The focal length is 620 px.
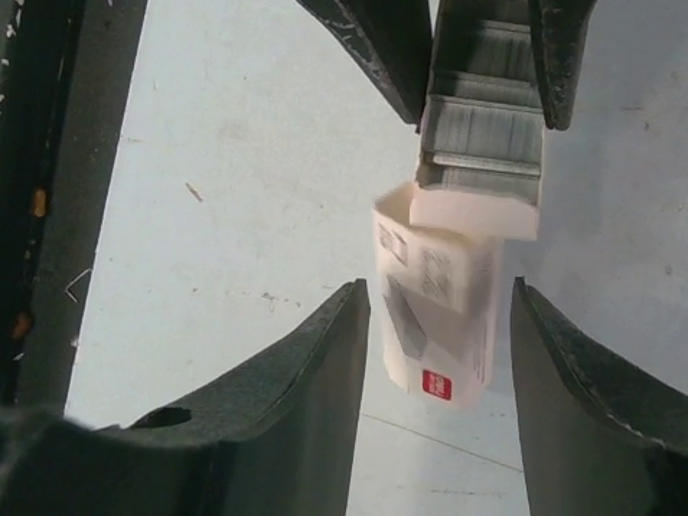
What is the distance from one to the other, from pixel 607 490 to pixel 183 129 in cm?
16.2

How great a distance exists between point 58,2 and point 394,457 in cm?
17.5

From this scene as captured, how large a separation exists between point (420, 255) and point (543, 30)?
0.054 meters

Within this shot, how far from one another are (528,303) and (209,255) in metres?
0.109

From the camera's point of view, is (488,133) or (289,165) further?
(289,165)

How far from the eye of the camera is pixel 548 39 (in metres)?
0.098

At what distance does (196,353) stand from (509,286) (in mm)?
101

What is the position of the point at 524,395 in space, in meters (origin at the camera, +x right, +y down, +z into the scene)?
(0.034, 0.026, 0.116)

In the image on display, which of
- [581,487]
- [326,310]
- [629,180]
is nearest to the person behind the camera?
[581,487]

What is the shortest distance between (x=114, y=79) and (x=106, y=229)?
4.8cm

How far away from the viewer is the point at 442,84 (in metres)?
0.134

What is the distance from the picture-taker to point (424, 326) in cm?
14.2

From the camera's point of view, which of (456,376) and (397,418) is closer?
(456,376)

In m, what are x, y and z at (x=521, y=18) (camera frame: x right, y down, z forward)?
(0.040, -0.055, 0.135)

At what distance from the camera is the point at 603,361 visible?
9.2 cm

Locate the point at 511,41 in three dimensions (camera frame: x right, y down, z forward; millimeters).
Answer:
(38, -49, 134)

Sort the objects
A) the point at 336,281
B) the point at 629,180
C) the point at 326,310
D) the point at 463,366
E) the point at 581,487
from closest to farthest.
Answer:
the point at 581,487, the point at 326,310, the point at 463,366, the point at 629,180, the point at 336,281

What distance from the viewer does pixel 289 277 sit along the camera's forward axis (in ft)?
0.640

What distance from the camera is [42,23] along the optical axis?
19.8 cm

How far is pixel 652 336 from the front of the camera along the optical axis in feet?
0.580

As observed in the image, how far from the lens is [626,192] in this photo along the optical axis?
0.168 meters

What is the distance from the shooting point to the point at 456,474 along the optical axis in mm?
200

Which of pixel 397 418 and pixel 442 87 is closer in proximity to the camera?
pixel 442 87
